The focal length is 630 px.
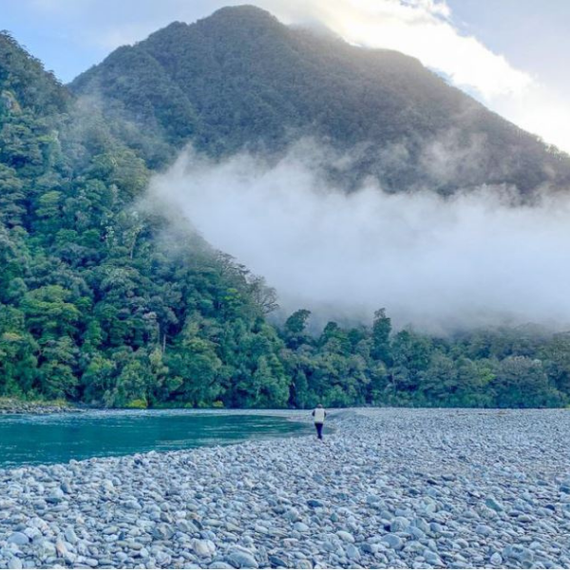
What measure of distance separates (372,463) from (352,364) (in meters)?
58.9

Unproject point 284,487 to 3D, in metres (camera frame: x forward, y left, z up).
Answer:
(12.67, 0.01, -4.05)

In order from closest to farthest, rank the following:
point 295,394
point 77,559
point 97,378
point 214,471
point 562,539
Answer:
point 77,559
point 562,539
point 214,471
point 97,378
point 295,394

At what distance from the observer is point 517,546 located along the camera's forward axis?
874 centimetres

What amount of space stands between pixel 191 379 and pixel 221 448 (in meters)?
45.1

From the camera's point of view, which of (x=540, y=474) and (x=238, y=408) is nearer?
(x=540, y=474)

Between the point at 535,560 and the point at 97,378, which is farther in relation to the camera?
the point at 97,378

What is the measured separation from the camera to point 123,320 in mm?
68250

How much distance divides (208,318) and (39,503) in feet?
212

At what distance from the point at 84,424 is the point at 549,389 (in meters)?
54.8

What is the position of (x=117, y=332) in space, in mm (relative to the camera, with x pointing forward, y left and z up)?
(66562, 17581, -4931)

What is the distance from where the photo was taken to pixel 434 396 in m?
74.4

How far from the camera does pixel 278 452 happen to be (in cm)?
1895

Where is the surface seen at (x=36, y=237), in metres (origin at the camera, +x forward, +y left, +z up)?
(78.50, 30.72, 5.93)

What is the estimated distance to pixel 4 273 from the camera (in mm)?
67312

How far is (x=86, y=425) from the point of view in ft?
122

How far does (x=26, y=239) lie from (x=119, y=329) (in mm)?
19931

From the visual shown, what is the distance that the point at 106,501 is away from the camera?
35.3ft

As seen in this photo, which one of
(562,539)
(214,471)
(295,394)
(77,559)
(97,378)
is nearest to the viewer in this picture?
(77,559)

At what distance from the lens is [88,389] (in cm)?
6028

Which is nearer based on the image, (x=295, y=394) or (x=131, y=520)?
(x=131, y=520)

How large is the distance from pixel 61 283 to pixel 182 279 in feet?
48.3

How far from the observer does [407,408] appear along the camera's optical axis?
65.0 meters
